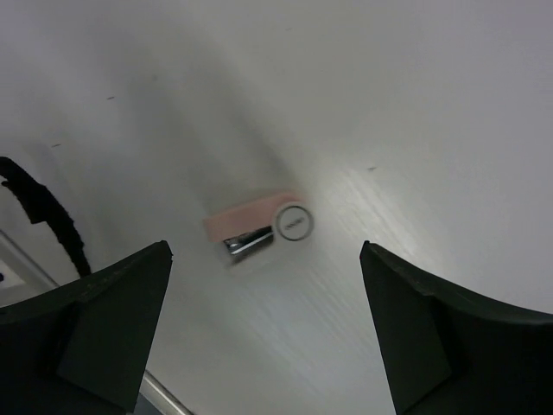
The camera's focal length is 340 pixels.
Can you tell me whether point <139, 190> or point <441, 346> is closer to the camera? point <441, 346>
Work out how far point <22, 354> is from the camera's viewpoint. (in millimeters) 64 millimetres
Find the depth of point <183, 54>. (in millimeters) 208 millimetres
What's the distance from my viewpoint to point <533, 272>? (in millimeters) 236 millimetres
